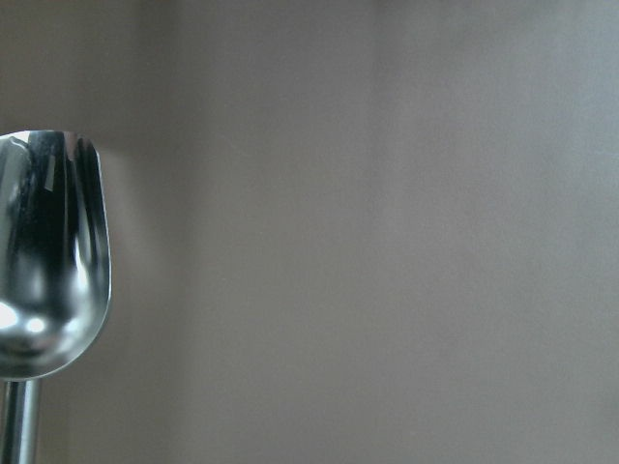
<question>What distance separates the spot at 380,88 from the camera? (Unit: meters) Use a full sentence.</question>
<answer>The z-distance from the camera to the spot at 380,88 is 0.293m.</answer>
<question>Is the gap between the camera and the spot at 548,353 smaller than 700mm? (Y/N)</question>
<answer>Y</answer>
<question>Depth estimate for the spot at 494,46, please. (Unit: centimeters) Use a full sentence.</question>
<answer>The spot at 494,46 has a depth from the camera of 29.5cm.</answer>
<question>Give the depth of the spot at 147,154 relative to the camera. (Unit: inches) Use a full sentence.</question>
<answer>Looking through the camera, the spot at 147,154 is about 11.3in away.</answer>
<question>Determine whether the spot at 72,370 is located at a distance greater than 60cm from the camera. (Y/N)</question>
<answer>N</answer>
